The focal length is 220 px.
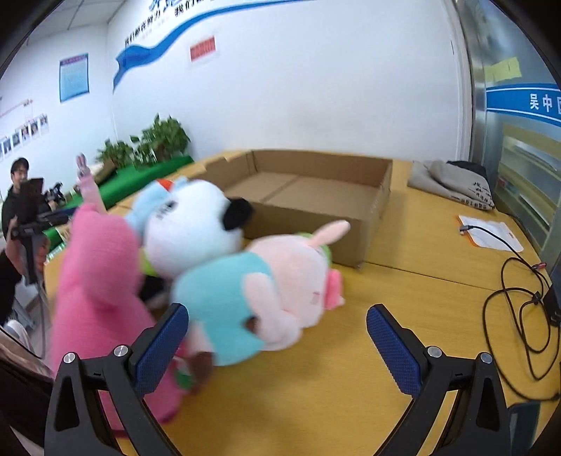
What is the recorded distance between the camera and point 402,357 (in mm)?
69

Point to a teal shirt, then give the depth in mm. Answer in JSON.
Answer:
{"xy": [225, 298], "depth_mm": 151}

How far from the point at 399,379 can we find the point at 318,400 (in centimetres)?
11.9

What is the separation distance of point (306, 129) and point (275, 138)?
19.2cm

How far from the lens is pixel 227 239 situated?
0.210m

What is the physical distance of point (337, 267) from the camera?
0.295 meters

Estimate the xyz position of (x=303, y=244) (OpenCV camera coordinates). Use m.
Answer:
(0.023, 0.002, 0.197)

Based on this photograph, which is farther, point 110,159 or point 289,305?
point 110,159

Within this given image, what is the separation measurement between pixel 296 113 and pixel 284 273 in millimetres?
989

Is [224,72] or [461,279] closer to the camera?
[461,279]

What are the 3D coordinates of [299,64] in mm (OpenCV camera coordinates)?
(99, -835, 754)

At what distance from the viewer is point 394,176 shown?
585 millimetres

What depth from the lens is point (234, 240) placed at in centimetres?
21.8

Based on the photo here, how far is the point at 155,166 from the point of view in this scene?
48.09 inches

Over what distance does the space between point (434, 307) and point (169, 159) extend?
1596 mm

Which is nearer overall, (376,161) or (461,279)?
(461,279)

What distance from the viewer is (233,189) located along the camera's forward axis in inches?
22.18

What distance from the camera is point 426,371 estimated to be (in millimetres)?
55
